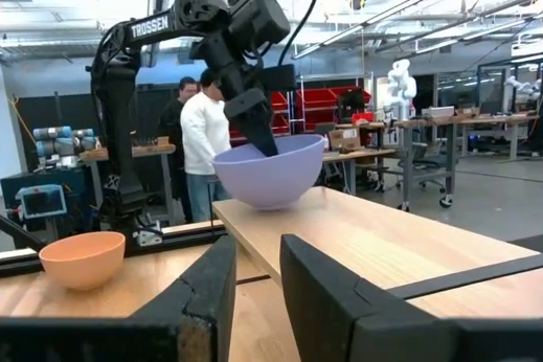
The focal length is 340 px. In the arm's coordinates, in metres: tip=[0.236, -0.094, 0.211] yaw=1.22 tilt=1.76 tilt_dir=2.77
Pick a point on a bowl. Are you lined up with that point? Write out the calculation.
Bowl: at (269, 166)
Going straight down, the gripper lands: below the picture
Error right in the picture: about 0.041 m
Error up in the picture: about 0.275 m
Picture right, in the arm's axes = (cos(yaw), sin(yaw)) = (cos(1.22), sin(1.22)) = (0.344, 0.939)
Picture up, in the arm's axes = (-sin(yaw), cos(yaw)) = (-0.939, 0.344)
Move = error right * picture right + error up * picture up = 0.041 * (0.344, 0.939) + 0.275 * (-0.939, 0.344) = (-0.244, 0.133) m
Target = tip + move = (0.236, -0.094) + (-0.244, 0.133) = (-0.008, 0.039) m
Length of the move = sqrt((-0.244)^2 + 0.133^2) = 0.278 m
Lined up (within 0.02 m)? 0.278 >= 0.02, so no
